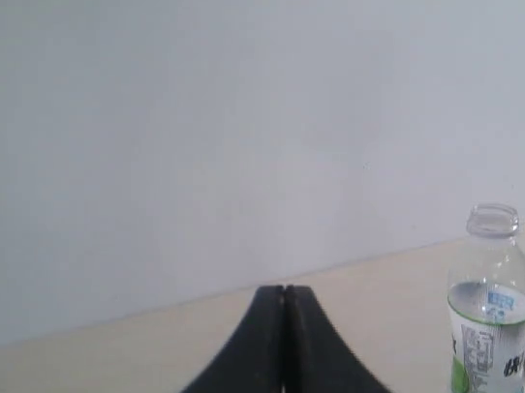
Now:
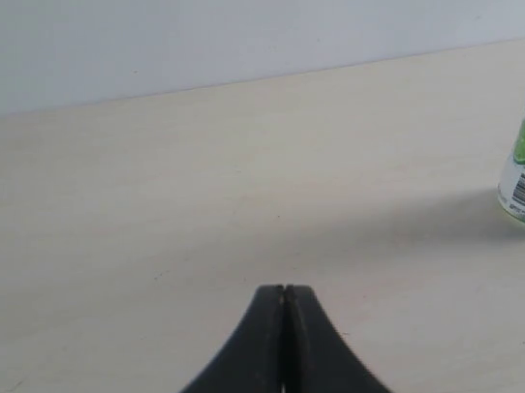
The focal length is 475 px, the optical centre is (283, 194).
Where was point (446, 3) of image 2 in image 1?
[384, 222]
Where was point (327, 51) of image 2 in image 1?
[288, 267]
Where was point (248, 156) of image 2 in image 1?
hidden
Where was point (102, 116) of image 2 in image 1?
[80, 346]
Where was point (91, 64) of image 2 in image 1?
[74, 296]
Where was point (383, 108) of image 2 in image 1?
[340, 324]
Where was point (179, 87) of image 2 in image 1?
[155, 308]
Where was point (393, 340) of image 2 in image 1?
out of view
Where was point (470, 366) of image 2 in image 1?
out of view
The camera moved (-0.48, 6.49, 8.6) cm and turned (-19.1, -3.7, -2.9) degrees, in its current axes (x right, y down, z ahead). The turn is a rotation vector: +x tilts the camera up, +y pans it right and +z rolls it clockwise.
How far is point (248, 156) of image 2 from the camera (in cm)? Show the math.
Same point in image 1: hidden, so can't triangulate
Estimated depth: about 51.3 cm
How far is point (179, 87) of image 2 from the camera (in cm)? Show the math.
Same point in image 1: (155, 308)
Lens distortion: small
With the camera's turn undone = (155, 308) rotated by (19.1, 3.7, 2.9) degrees = (188, 141)
Shift in y = 141 - 87 = 54 px
Pixels from centre = 141 - 194 = -53 px
Depth = (focal length * move down - pixels from centre * move ahead) / shift = (475 * 6.49 - (-53) * 8.6) / 54 = (3082.75 - (-455.8)) / 54 = 3538.55 / 54 = 65.5 cm
